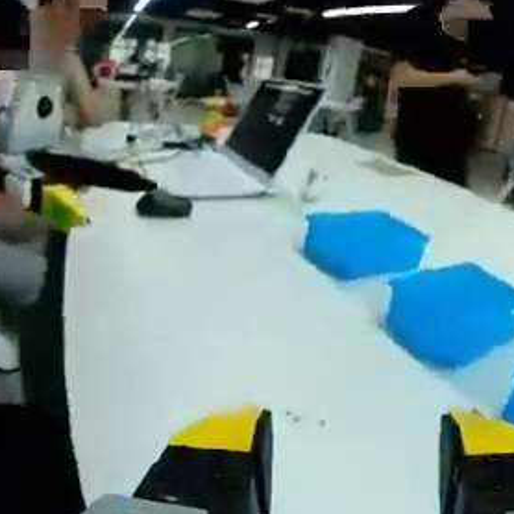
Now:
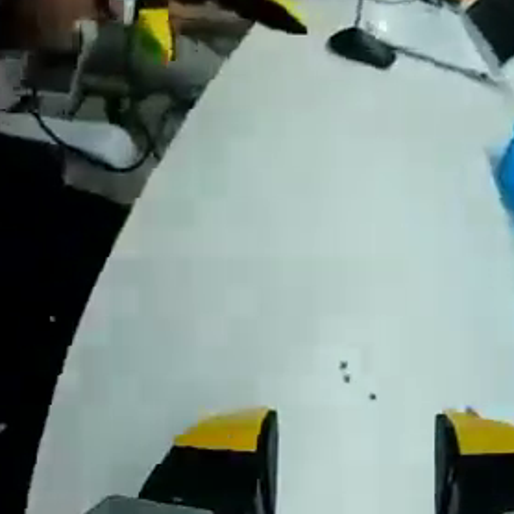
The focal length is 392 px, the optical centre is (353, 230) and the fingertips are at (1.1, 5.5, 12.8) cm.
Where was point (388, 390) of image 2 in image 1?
[333, 415]
